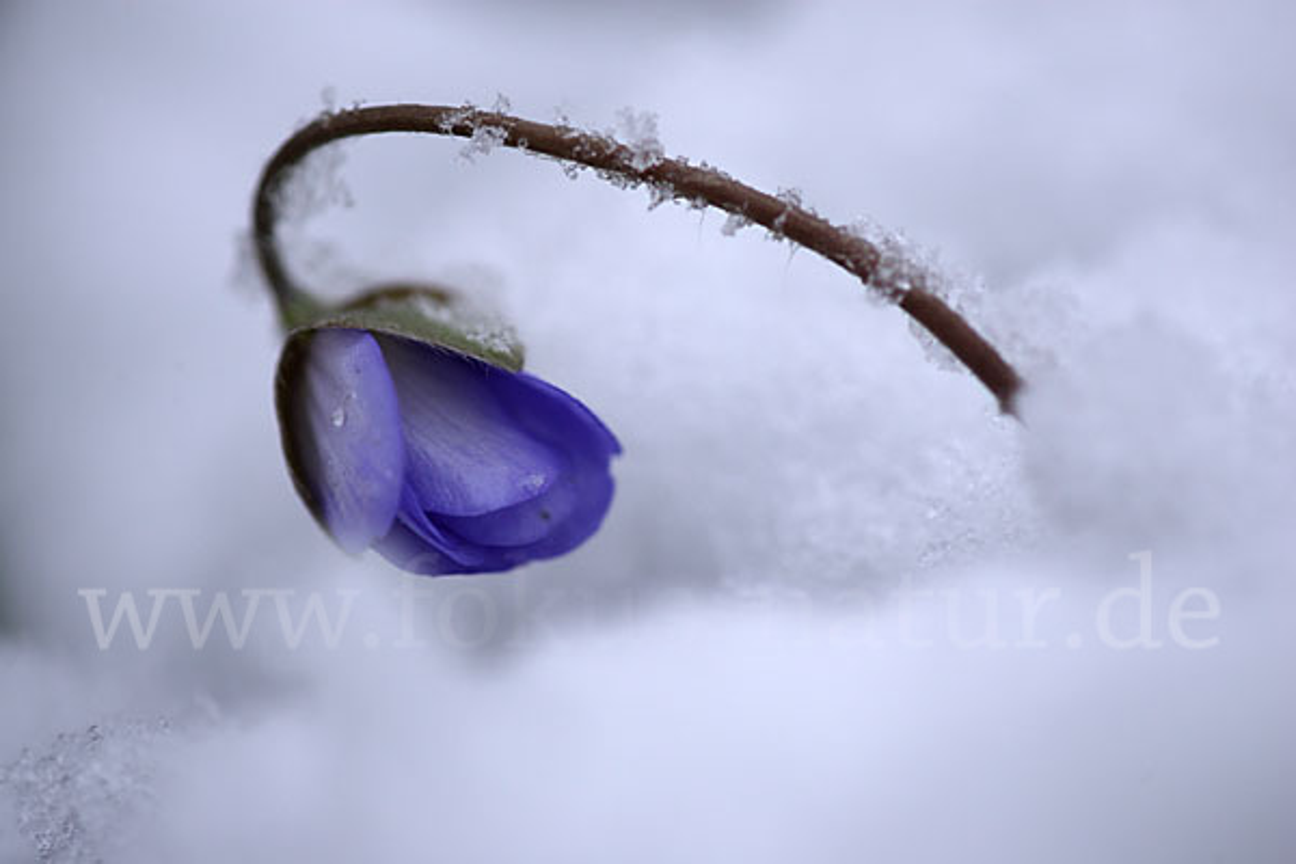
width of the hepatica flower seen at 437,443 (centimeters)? Maybe 1.0 centimeters.
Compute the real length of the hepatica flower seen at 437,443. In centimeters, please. I make the hepatica flower seen at 437,443 about 1.5 centimeters.
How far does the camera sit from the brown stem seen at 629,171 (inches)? Roughly 2.8 inches from the viewpoint.
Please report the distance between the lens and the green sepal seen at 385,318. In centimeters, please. Somewhere near 7.8 centimeters.
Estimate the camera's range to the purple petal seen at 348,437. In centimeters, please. About 7.8 centimeters from the camera.
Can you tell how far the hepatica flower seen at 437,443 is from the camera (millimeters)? 79 millimeters.
